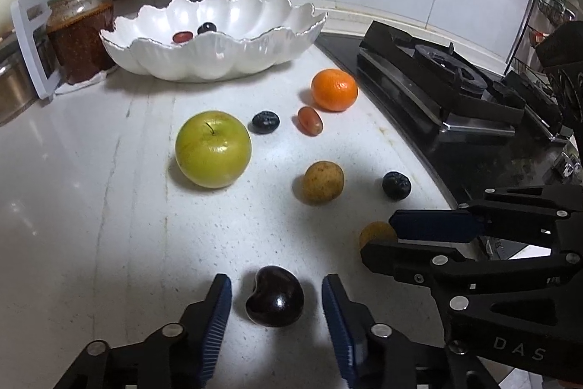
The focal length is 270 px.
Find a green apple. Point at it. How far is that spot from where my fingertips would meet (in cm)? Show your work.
Where the fingertips would meet: at (275, 281), depth ~ 13.1 cm
Green apple: at (213, 149), depth ~ 14.3 cm
Forward = object depth - fingertip depth = 14.3 - 13.1 = 1.2 cm
Right of the fingertips ~ -3.4 cm
Down from the fingertips ~ -7.0 cm
Straight-line distance = sqrt(forward**2 + right**2 + down**2) = sqrt(1.2**2 + (-3.4)**2 + (-7.0)**2) = 7.9 cm
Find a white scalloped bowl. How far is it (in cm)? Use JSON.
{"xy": [235, 57], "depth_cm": 21.0}
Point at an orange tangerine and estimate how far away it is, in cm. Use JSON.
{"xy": [334, 90], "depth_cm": 21.9}
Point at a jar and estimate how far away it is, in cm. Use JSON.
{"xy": [80, 35], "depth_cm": 21.1}
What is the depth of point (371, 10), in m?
0.414
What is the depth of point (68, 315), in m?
0.113
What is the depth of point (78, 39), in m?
0.213
